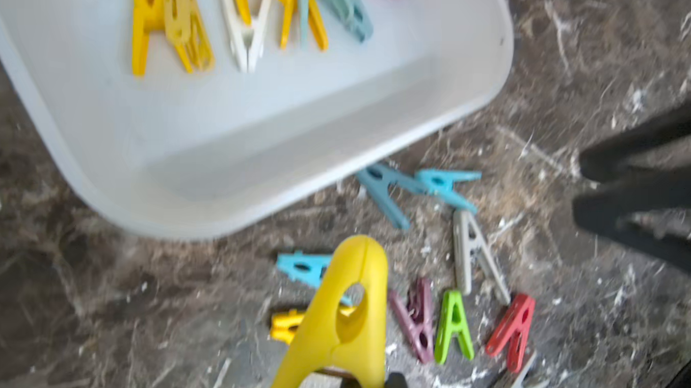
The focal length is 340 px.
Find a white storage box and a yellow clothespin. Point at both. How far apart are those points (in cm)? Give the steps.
White storage box: at (204, 133), depth ~ 20.3 cm
Yellow clothespin: at (336, 334), depth ~ 7.9 cm
Gap in the image plane ~ 11.2 cm
Depth gap = 20.3 - 7.9 = 12.4 cm
Straight-line distance = sqrt(gap in the image plane**2 + depth gap**2) = sqrt(11.2**2 + 12.4**2) = 16.7 cm
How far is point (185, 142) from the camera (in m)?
0.20
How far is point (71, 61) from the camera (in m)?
0.17
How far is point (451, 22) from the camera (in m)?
0.25
